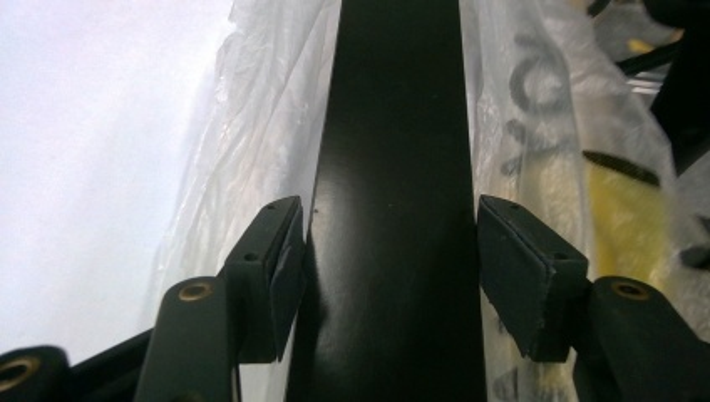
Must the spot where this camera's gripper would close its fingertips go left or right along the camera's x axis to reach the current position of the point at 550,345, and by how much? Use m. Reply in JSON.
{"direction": "right", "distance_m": 0.028}

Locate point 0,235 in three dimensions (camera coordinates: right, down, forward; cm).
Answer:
(-15.6, 1.5, 15.9)

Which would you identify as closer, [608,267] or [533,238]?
[533,238]

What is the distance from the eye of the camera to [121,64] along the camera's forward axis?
0.204 metres

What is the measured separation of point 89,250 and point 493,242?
165 mm

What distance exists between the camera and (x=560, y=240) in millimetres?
72

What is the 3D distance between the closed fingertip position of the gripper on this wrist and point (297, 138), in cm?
9.3

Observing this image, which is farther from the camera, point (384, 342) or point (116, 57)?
point (116, 57)

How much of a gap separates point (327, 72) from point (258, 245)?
156 mm

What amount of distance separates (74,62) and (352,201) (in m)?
0.209

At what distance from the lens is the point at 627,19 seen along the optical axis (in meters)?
1.266

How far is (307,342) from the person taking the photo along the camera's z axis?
0.256 ft

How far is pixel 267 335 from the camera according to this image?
0.071 m

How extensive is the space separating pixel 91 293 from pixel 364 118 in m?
0.136

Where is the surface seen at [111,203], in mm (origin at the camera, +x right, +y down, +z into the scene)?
(-113, 1, 167)

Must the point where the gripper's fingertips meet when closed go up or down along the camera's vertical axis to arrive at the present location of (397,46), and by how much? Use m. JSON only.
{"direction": "up", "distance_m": 0.059}

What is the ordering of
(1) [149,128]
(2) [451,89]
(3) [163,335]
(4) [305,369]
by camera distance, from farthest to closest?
(1) [149,128] > (2) [451,89] > (4) [305,369] > (3) [163,335]

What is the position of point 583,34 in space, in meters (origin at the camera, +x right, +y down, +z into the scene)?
(0.099, -0.072, 0.156)

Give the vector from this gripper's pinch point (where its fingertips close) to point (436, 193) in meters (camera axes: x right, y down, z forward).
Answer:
(0.011, -0.009, -0.021)

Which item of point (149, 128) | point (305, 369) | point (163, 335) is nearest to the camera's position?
point (163, 335)

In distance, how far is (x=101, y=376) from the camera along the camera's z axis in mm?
58

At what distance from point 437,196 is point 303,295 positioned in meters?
0.041

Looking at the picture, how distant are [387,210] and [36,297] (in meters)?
0.155

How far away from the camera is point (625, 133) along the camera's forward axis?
0.445ft

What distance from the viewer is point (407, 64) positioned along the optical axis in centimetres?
11.5

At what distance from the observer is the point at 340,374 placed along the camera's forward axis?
0.244 feet

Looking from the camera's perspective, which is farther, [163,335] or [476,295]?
[476,295]
